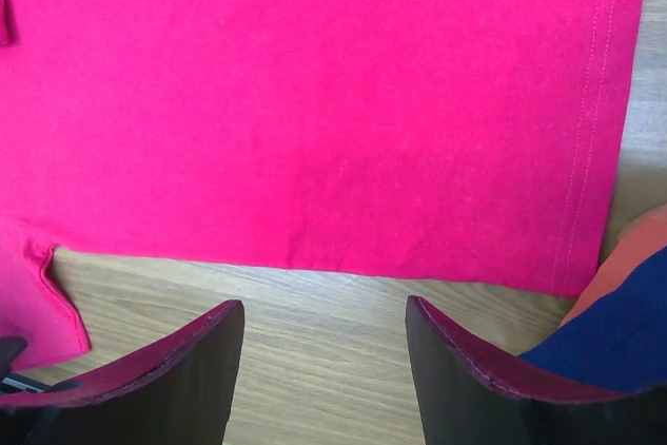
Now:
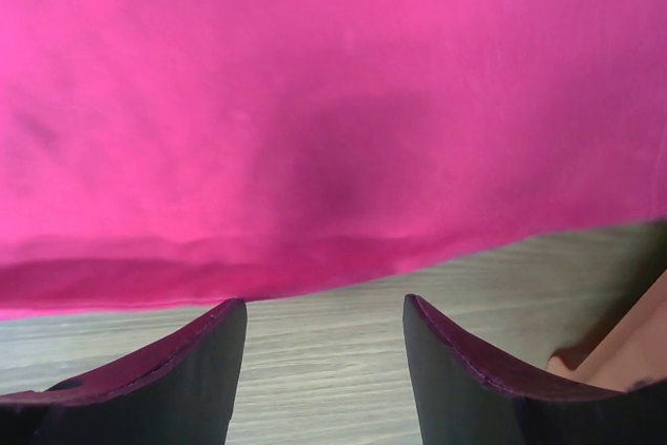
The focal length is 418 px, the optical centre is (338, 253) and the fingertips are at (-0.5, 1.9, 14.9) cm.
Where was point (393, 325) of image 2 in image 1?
[383, 332]
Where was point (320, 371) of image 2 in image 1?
[323, 358]
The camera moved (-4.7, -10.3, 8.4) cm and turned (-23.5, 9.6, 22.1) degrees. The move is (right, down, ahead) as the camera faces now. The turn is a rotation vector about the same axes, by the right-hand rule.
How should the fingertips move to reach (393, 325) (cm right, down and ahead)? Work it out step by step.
Same point in image 1: (383, 332)
Lens distortion: small
Without the rotation = (383, 332) rotated by (23.5, -9.6, -22.1) degrees = (307, 153)
Disparity in y = 153 − 325 = -172 px
Pixels from centre = 153 − 253 = -100 px
Depth = (focal length × move down − pixels from centre × move ahead) ÷ disparity = (418 × (-10.3) − (-100) × 8.4) ÷ (-172) = (-4305.4 − (-840)) ÷ (-172) = -3465.4 ÷ (-172) = 20.1 cm
Right of the camera = (x − centre x) × depth ÷ focal length = (393 − 338) × 20.1 ÷ 418 = 2.6 cm
Down from the camera = (y − centre y) × depth ÷ focal length = (325 − 253) × 20.1 ÷ 418 = 3.5 cm
From the fingertips = (right, down, depth) − fingertips = (2.6, 3.5, 20.1) − (-0.5, 1.9, 14.9) = (3.1, 1.6, 5.2) cm
Between the fingers? no
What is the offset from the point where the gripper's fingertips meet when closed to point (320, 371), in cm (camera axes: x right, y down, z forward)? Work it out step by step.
Same point in image 1: (323, 358)
Lens distortion: small
Without the rotation = (323, 358) rotated by (23.5, -9.6, -22.1) degrees = (261, 200)
Disparity in y = 200 − 371 = -171 px
Pixels from centre = 200 − 253 = -53 px
Depth = (focal length × move down − pixels from centre × move ahead) ÷ disparity = (418 × (-10.3) − (-53) × 8.4) ÷ (-171) = (-4305.4 − (-445.2)) ÷ (-171) = -3860.2 ÷ (-171) = 22.6 cm
Right of the camera = (x − centre x) × depth ÷ focal length = (320 − 338) × 22.6 ÷ 418 = -1.0 cm
Down from the camera = (y − centre y) × depth ÷ focal length = (371 − 253) × 22.6 ÷ 418 = 6.4 cm
From the fingertips = (right, down, depth) − fingertips = (-1.0, 6.4, 22.6) − (-0.5, 1.9, 14.9) = (-0.5, 4.5, 7.7) cm
Between the fingers? no
